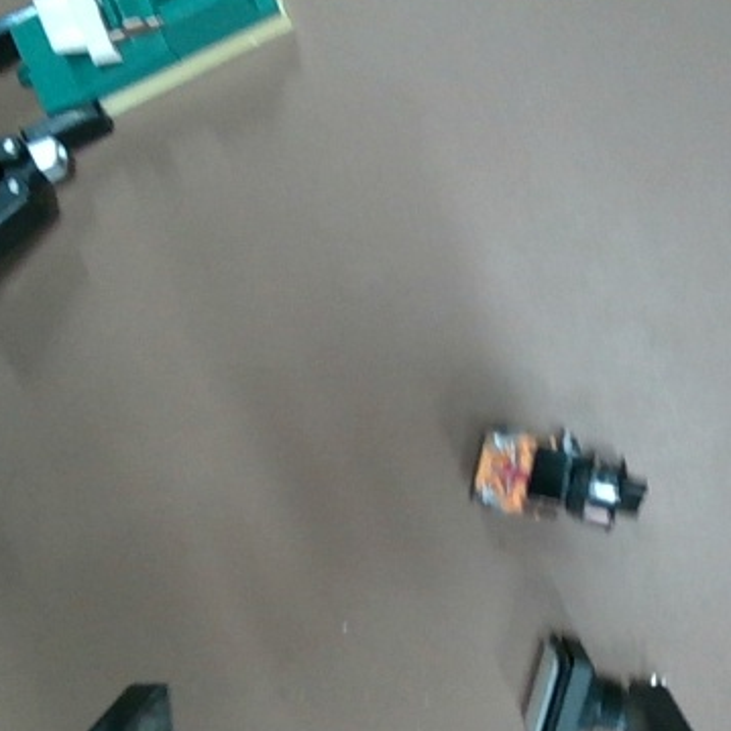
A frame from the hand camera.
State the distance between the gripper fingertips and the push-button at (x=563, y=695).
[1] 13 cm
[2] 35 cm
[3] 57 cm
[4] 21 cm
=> 4
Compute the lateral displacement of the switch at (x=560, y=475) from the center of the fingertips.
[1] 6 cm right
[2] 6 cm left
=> 1
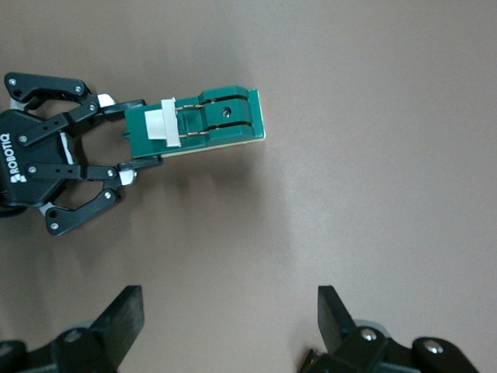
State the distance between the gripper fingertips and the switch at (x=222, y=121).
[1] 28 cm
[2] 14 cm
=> 2
